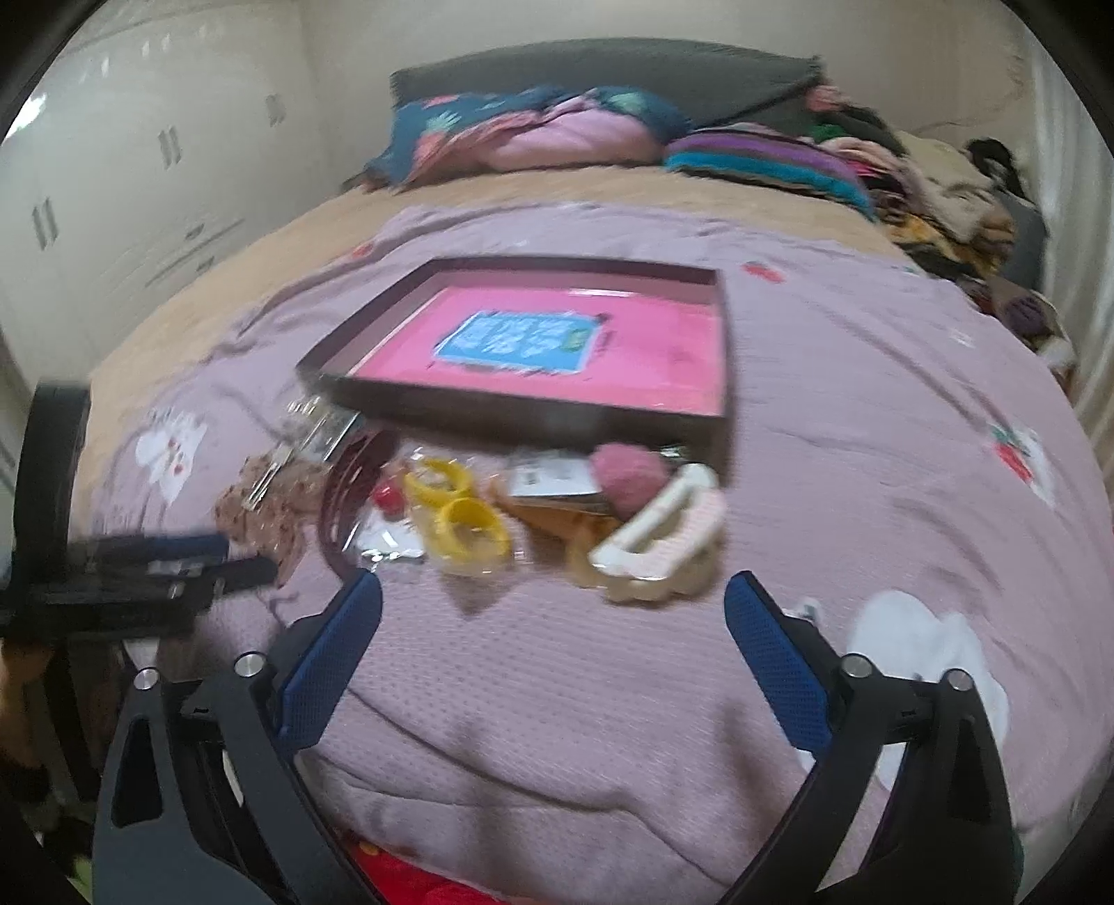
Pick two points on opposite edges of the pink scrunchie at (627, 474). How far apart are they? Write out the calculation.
Physical size ~ 3.8 cm
Opposite edges: (600, 447), (652, 499)
Apparent size = sqrt((652 - 600)**2 + (499 - 447)**2) = 74 px
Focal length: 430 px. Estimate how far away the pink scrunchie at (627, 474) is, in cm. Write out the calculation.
Distance = focal length * physical size / apparent size = 430 * 3.8 / 74 = 22.1 cm
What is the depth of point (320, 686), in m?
0.071
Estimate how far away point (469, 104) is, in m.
1.035
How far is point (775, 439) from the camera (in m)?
0.242
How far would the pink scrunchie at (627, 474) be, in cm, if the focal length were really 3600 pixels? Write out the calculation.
Distance = focal length * physical size / apparent size = 3600 * 3.8 / 74 = 184.9 cm
